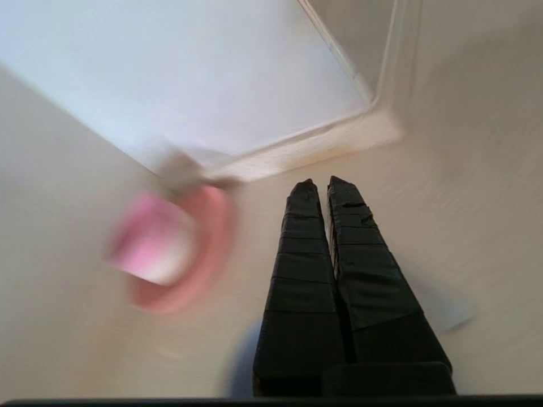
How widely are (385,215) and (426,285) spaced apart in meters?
0.077

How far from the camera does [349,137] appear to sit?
15.49 inches

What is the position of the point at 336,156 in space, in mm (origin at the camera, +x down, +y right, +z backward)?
(-51, 72, -404)

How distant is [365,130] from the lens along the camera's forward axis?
38.2 centimetres

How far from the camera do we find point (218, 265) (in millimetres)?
436

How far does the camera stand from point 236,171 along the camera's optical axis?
516 mm

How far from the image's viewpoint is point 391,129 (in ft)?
1.198

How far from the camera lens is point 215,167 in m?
0.552

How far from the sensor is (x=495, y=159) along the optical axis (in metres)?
0.281

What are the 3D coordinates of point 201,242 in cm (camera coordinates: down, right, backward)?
(5.0, -9.0, -47.7)

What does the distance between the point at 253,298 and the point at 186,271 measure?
13.1cm

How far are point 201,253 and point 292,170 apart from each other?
154 mm

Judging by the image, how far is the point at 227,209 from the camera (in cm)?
48.3

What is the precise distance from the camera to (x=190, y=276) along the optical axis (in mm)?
452

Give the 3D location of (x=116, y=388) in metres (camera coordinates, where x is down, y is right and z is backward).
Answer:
(0.216, -0.180, -0.430)
